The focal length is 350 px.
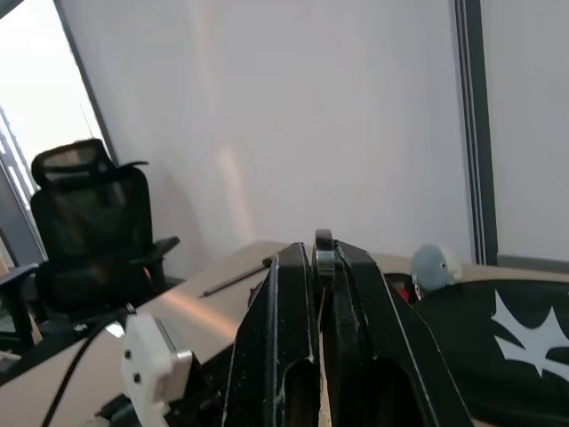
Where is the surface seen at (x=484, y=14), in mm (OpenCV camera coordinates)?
(370, -363, 629)

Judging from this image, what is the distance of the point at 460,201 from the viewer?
0.775m

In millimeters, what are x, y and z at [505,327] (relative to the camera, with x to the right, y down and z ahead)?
(253, 128, 391)

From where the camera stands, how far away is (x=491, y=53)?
0.640 m

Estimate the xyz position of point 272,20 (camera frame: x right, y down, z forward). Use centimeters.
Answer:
(-2.2, -49.4, 88.3)

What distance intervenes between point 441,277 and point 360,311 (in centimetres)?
48.0

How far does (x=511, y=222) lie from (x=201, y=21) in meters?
0.960

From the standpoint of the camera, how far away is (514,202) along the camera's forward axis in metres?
0.689

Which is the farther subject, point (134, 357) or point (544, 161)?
point (544, 161)

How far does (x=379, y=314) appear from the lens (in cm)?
6.4

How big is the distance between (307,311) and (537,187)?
2.504 ft

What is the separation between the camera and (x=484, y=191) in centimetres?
71.6

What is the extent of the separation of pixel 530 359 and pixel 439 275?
0.162m

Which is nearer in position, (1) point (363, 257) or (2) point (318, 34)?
(1) point (363, 257)

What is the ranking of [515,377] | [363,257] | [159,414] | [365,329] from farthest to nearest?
[515,377] > [159,414] > [363,257] > [365,329]

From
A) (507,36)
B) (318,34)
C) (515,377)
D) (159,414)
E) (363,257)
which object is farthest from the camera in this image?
(318,34)

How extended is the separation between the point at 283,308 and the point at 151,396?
0.182 metres

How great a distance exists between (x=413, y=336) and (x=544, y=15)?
741mm

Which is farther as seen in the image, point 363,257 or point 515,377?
point 515,377

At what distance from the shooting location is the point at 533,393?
0.313 meters

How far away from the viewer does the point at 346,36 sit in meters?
0.800

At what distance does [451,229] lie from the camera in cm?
80.3

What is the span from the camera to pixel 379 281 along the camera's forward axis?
0.073 meters
